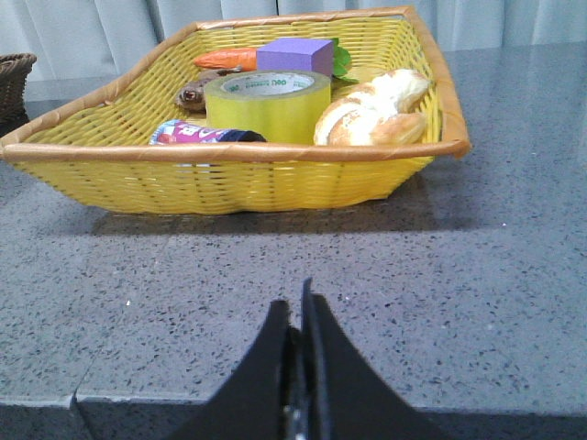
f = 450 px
Cam-frame fingertip up/down to face the purple block at pixel (293,55) - up
TCP approach offset of the purple block at pixel (293,55) - 360 mm
forward distance from the gripper tips along the tool axis to the small can at pixel (197,135) - 208 mm
L/R of the bread roll at pixel (371,110) w.r.t. gripper - right
Up or down in image to aim the gripper at the bread roll at pixel (371,110) - up
